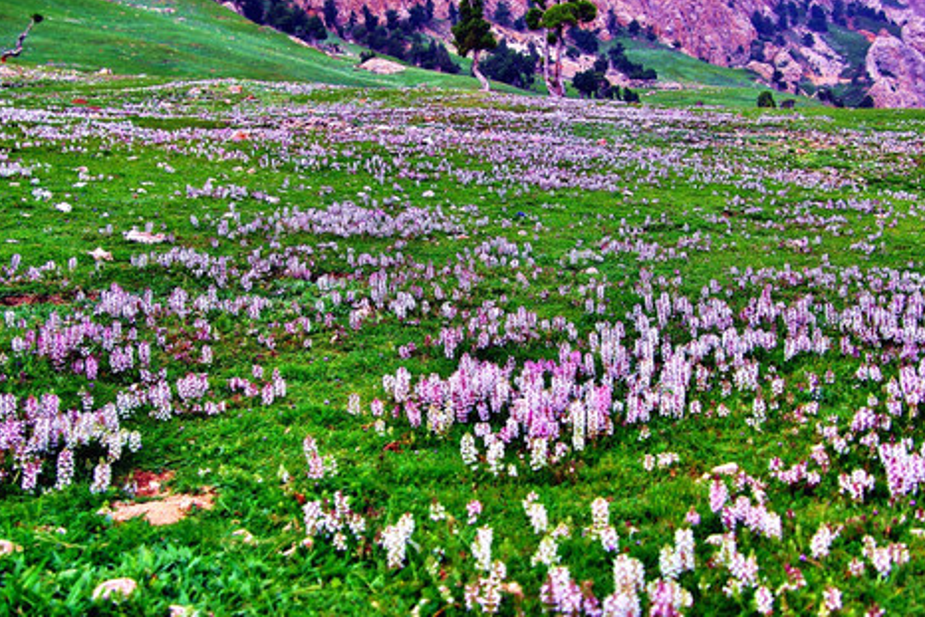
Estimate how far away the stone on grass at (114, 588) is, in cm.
410.9
